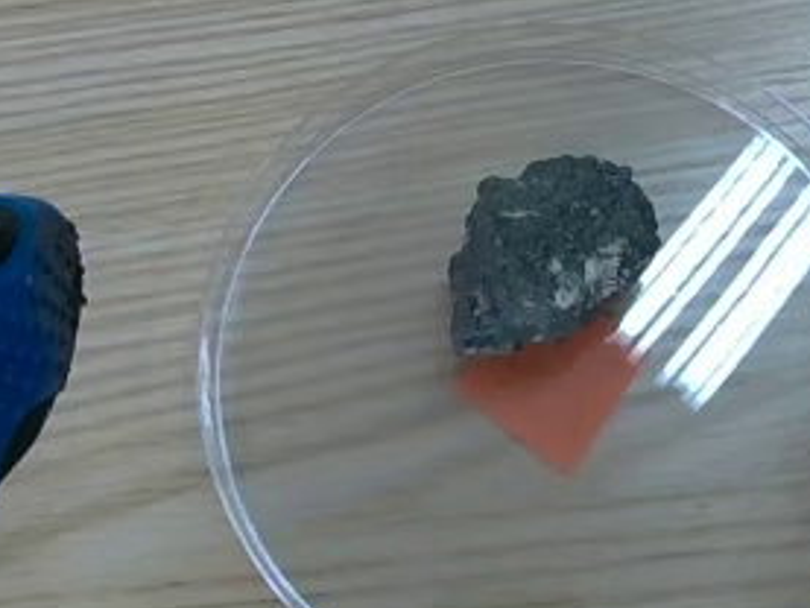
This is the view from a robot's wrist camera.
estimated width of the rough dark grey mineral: 3cm
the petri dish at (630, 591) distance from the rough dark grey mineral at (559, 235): 5cm
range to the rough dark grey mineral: 16cm
